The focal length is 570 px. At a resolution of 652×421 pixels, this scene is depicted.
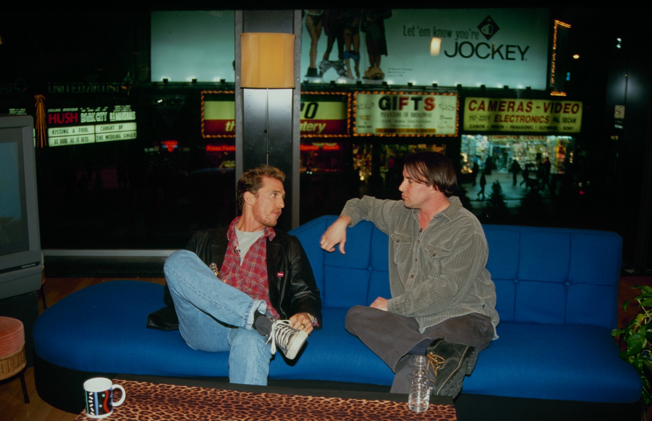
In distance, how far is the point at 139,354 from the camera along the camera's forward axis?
7.92 ft

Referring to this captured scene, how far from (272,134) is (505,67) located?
2.10m

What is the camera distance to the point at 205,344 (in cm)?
240

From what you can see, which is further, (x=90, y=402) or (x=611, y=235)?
(x=611, y=235)

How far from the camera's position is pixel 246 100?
4.57 metres

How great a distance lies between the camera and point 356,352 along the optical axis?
7.94 ft

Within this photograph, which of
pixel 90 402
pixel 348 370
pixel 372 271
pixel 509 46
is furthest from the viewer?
pixel 509 46

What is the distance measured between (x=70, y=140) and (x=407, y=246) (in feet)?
11.8

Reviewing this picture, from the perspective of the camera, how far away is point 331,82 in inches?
193

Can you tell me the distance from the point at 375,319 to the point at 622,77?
12.5 feet

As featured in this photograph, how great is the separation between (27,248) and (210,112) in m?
2.32

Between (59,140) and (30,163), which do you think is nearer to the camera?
(30,163)

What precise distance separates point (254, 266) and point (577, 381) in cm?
143

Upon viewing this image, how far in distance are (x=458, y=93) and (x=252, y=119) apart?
181 cm

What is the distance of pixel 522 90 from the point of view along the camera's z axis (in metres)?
5.00

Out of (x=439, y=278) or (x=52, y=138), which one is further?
(x=52, y=138)

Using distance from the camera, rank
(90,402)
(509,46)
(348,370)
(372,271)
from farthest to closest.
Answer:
(509,46) > (372,271) > (348,370) > (90,402)

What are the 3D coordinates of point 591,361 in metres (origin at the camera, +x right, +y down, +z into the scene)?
(1.08, 0.61, 2.33)

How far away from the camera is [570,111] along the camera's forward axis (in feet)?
16.7

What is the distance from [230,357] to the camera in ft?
7.45

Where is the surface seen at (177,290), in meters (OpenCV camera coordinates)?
(-0.60, 0.32, 2.32)

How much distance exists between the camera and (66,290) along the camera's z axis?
4.45m

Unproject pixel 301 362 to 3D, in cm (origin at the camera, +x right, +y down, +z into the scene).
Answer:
(-10, 64, 241)
